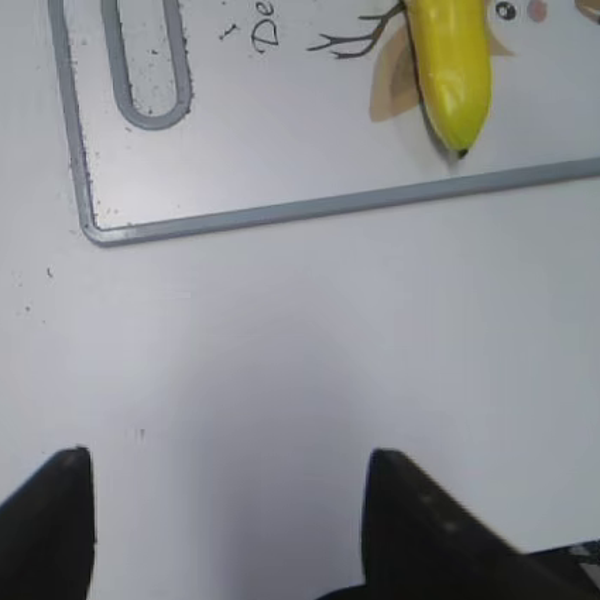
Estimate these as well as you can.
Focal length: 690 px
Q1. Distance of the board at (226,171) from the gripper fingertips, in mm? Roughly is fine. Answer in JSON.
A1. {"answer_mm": 267}

